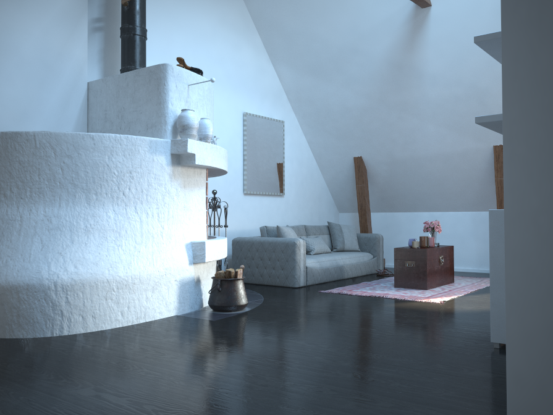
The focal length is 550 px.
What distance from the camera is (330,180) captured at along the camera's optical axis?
31.6ft

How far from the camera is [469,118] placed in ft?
24.8

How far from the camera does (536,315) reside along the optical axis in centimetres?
156

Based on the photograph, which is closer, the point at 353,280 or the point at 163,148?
the point at 163,148

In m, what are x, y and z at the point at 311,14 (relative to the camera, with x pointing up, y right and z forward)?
(2.70, 0.49, 7.65)

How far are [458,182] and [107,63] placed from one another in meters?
5.34

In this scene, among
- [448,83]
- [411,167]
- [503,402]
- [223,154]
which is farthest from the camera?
[411,167]

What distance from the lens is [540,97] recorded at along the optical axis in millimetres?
1536

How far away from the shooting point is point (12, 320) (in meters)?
4.02

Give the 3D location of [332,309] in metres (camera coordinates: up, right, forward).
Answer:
(-0.97, 0.53, 5.22)

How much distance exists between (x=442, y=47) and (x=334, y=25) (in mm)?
1505

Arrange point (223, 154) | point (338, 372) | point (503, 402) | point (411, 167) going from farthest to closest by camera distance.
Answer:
1. point (411, 167)
2. point (223, 154)
3. point (338, 372)
4. point (503, 402)

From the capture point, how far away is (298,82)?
8554 mm

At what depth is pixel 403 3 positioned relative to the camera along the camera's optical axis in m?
6.94

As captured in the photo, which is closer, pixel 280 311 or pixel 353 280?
pixel 280 311

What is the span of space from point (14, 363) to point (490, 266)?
3080 mm

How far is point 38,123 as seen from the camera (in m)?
5.29

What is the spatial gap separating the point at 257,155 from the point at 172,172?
3.26 metres

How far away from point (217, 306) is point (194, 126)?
1.67m

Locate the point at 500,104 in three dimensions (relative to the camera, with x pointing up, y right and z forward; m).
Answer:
(1.37, 2.95, 7.22)

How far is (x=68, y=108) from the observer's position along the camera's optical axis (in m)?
5.55

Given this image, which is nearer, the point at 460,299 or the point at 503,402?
the point at 503,402

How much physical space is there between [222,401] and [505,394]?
138 centimetres
